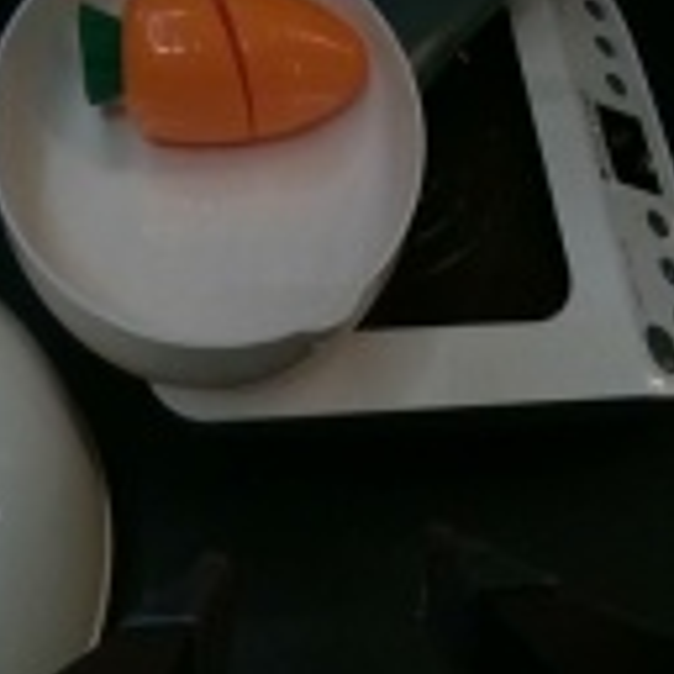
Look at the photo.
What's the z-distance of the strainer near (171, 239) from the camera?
approximately 237 mm
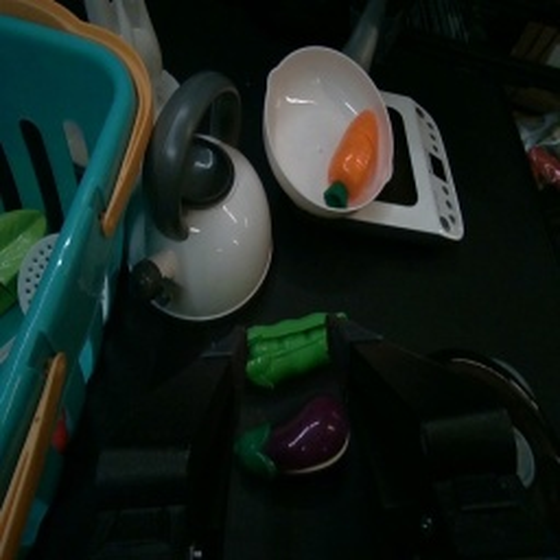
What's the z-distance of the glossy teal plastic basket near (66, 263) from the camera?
approximately 135 mm
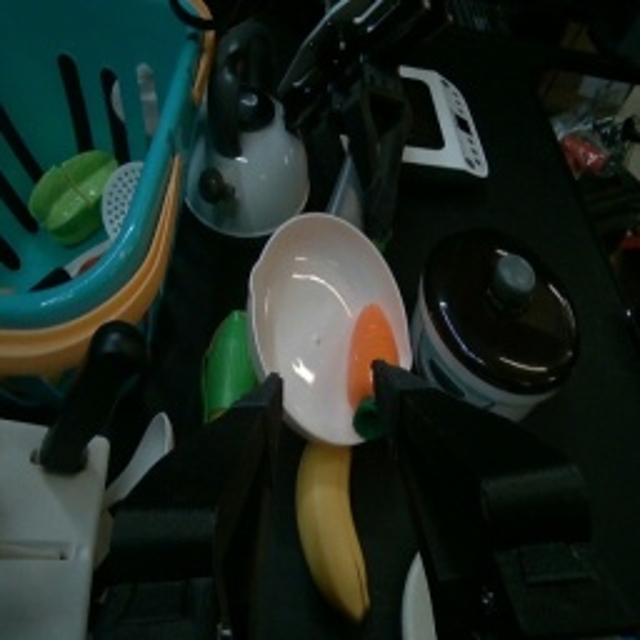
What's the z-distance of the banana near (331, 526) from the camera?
approximately 229 mm
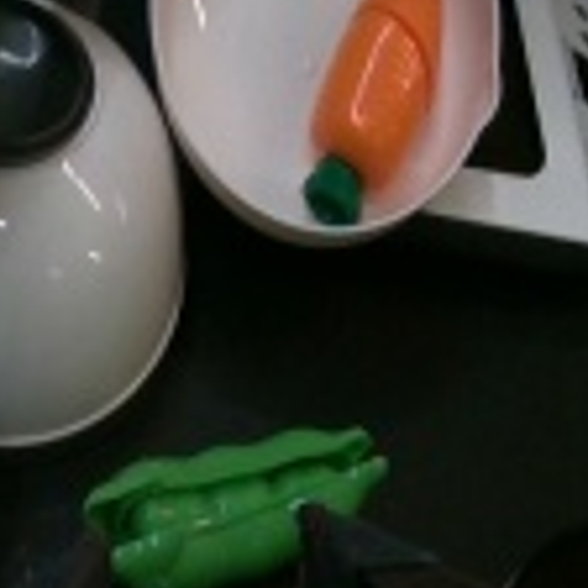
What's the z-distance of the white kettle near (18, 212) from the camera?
approximately 232 mm
